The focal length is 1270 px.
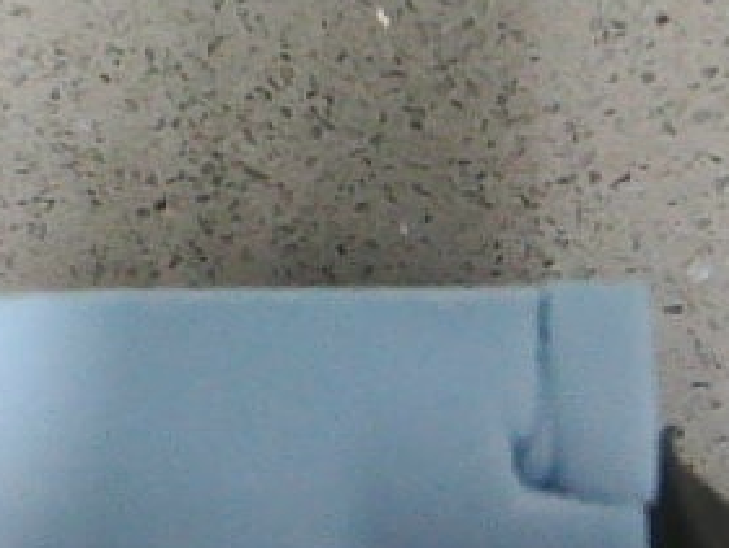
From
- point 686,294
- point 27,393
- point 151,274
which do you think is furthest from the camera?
point 151,274

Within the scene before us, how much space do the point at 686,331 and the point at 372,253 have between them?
0.055 metres

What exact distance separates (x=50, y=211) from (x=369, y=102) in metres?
0.066

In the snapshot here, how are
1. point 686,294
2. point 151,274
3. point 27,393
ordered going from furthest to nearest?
1. point 151,274
2. point 686,294
3. point 27,393

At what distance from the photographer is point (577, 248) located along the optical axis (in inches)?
8.79

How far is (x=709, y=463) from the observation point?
0.709 ft

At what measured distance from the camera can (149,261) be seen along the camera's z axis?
0.786 feet

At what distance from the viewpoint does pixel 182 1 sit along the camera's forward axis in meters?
0.243

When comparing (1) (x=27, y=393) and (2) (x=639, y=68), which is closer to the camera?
(1) (x=27, y=393)

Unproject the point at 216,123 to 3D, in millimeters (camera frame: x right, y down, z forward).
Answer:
(-28, -29, 239)

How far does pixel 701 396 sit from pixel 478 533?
13.2 centimetres

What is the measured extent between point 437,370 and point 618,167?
136 mm

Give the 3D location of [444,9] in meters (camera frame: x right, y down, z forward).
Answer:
(0.015, -0.048, 0.231)

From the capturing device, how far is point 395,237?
0.230m

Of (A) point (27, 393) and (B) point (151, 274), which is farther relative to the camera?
(B) point (151, 274)

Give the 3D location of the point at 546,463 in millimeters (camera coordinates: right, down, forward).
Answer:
(13, 14, 96)

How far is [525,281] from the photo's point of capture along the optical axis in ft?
0.736

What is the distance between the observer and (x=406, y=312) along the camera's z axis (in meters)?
0.095

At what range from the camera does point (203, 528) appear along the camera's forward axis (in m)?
0.091

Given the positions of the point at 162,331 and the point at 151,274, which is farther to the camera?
the point at 151,274

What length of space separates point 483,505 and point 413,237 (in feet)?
0.451

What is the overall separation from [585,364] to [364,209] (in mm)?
135

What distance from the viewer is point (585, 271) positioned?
0.730 ft
